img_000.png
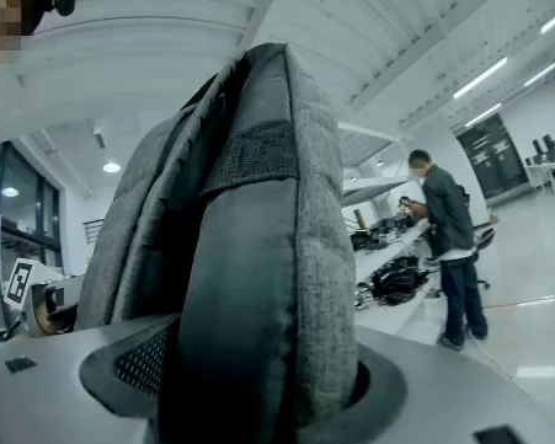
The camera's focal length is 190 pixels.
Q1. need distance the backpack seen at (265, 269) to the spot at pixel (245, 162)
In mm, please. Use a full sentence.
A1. Measured in 3D, the distance from the backpack seen at (265, 269) to the spot at pixel (245, 162) is 51 mm.

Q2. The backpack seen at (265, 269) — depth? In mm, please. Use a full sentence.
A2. The estimated depth of the backpack seen at (265, 269) from the camera is 69 mm.

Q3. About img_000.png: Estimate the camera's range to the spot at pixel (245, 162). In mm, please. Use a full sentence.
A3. The image puts the spot at pixel (245, 162) at a depth of 86 mm.

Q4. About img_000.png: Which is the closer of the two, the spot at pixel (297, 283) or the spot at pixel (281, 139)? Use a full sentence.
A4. For the spot at pixel (297, 283) versus the spot at pixel (281, 139), closer to the camera is the spot at pixel (297, 283).

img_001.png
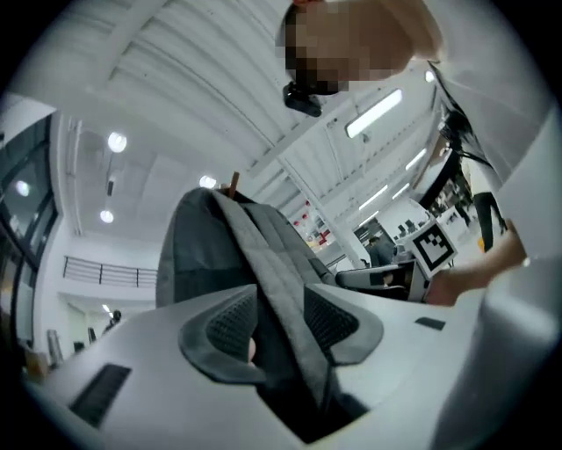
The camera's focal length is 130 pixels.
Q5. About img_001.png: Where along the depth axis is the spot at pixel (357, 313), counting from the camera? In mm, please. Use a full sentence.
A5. The image puts the spot at pixel (357, 313) at a depth of 60 mm.

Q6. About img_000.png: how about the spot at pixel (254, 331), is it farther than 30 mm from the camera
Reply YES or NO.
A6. YES.

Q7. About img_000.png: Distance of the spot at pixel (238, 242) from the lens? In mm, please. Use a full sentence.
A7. The range from the camera to the spot at pixel (238, 242) is 73 mm.

